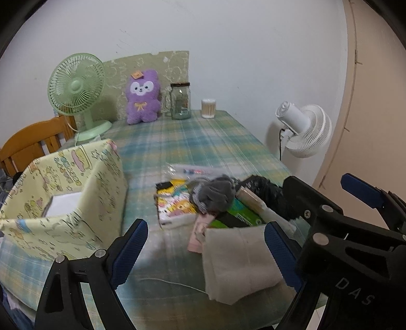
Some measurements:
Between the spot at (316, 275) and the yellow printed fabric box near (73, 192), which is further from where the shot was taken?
The yellow printed fabric box near (73, 192).
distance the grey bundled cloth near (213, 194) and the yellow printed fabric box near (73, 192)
0.26 m.
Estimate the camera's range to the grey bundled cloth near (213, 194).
0.18 m.
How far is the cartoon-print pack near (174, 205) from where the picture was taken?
0.21 m.
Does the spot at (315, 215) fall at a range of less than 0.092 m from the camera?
Yes.
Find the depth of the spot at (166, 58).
0.54 m.
